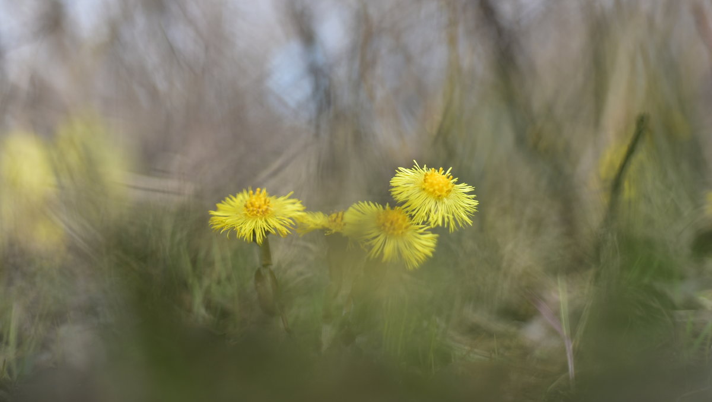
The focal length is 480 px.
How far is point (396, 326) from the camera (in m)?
0.139
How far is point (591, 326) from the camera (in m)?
0.145
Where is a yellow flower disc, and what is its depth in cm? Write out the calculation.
Location: (256, 214)
Opposite edges: (210, 218), (303, 212)
Apparent span = √((303 - 210)² + (218 - 212)²) = 93 px
Real span ≈ 2.7 cm
Depth = focal length · real span / apparent span = 480 · 2.7 / 93 = 13.9 cm
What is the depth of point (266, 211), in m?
0.139
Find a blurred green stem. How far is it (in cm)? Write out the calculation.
Location: (268, 285)
Opposite edges: (264, 237), (288, 334)
Apparent span = √((288 - 264)² + (334 - 237)²) = 100 px
Real span ≈ 2.8 cm
Depth = focal length · real span / apparent span = 480 · 2.8 / 100 = 13.4 cm
